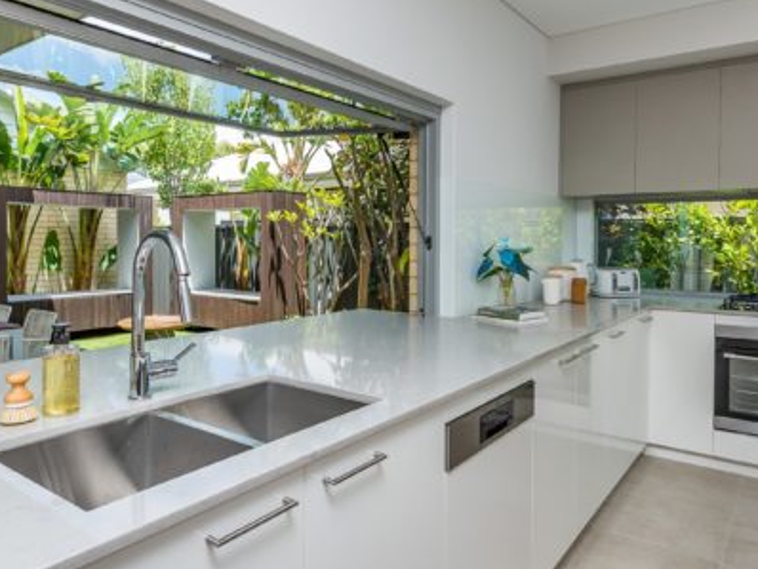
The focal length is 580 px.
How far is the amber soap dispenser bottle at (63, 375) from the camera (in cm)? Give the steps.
Opposite edges: (61, 322), (60, 416)
True size ≈ 18.8 cm
Size in pixels = sqrt((61 - 60)^2 + (416 - 322)^2) = 94 px
Depth = focal length * true size / size in pixels = 580 * 18.8 / 94 = 116.0 cm
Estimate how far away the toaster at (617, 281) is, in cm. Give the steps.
Opposite edges: (594, 282), (640, 283)
True size ≈ 29.2 cm
Size in pixels = sqrt((640 - 594)^2 + (283 - 282)^2) = 46 px
Depth = focal length * true size / size in pixels = 580 * 29.2 / 46 = 368.2 cm
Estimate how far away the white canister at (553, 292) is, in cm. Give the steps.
Opposite edges: (553, 275), (553, 306)
True size ≈ 17.5 cm
Size in pixels = 306 - 275 = 31 px
Depth = focal length * true size / size in pixels = 580 * 17.5 / 31 = 327.4 cm
